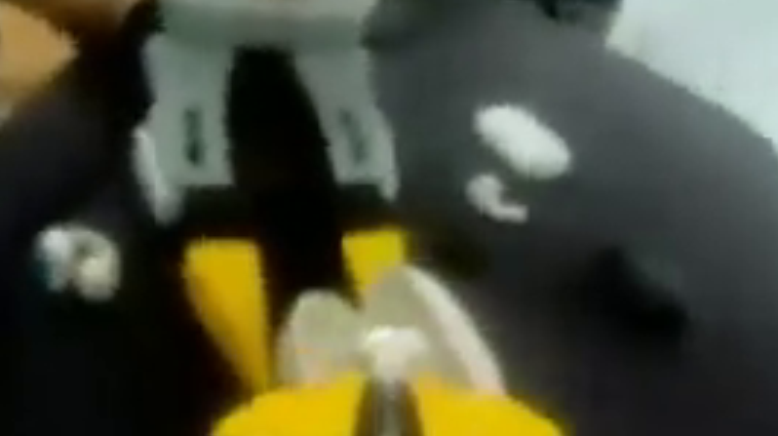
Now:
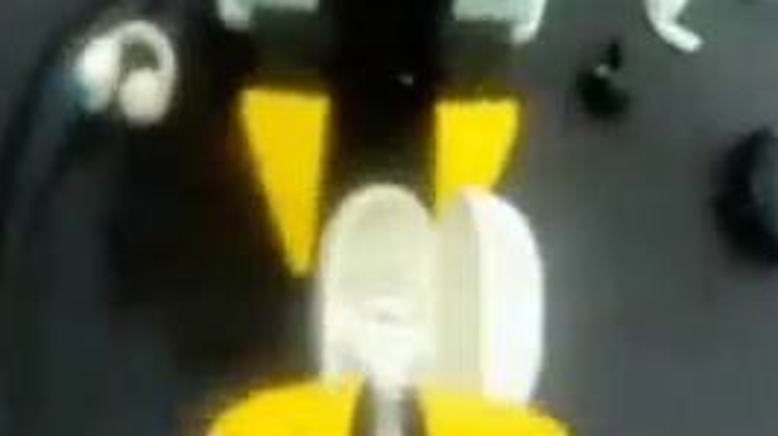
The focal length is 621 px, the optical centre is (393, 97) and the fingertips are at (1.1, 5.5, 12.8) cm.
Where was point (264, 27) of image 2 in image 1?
[193, 206]
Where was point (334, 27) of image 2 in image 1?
[248, 199]
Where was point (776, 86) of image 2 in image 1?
[606, 230]
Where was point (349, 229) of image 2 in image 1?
[301, 315]
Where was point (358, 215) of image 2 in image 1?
[305, 310]
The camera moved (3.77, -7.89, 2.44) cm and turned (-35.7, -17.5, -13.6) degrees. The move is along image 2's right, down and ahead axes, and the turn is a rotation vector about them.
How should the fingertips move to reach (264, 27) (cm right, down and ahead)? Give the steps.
Same point in image 1: (193, 206)
Lens distortion: small
Without the rotation = (193, 206) rotated by (35.7, 17.5, 13.6) degrees = (412, -229)
Shift in y = -229 - 27 = -256 px
Pixels from centre = -229 - 97 = -326 px
Depth = (focal length * move down - pixels from centre * move ahead) / shift = (621 * (-7.89) - (-326) * 2.44) / (-256) = (-4899.69 - (-795.44)) / (-256) = -4104.25 / (-256) = 16.0 cm
Right of the camera = (x - centre x) * depth / focal length = (264 - 393) * 16.0 / 621 = -3.3 cm
Down from the camera = (y - centre y) * depth / focal length = (27 - 97) * 16.0 / 621 = -1.8 cm
Offset = (right, down, depth) - fingertips = (-3.3, -1.8, 16.0) - (1.1, 5.5, 12.8) = (-4.4, -7.3, 3.2) cm
Between the fingers? no
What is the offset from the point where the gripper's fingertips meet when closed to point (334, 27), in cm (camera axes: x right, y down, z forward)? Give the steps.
Same point in image 1: (248, 199)
Lens distortion: small
Without the rotation = (248, 199) rotated by (35.7, 17.5, 13.6) degrees = (469, -226)
Shift in y = -226 - 27 = -253 px
Pixels from centre = -226 - 97 = -323 px
Depth = (focal length * move down - pixels from centre * move ahead) / shift = (621 * (-7.89) - (-323) * 2.44) / (-253) = (-4899.69 - (-788.12)) / (-253) = -4111.57 / (-253) = 16.3 cm
Right of the camera = (x - centre x) * depth / focal length = (334 - 393) * 16.3 / 621 = -1.5 cm
Down from the camera = (y - centre y) * depth / focal length = (27 - 97) * 16.3 / 621 = -1.8 cm
Offset = (right, down, depth) - fingertips = (-1.5, -1.8, 16.3) - (1.1, 5.5, 12.8) = (-2.6, -7.3, 3.5) cm
Between the fingers? no
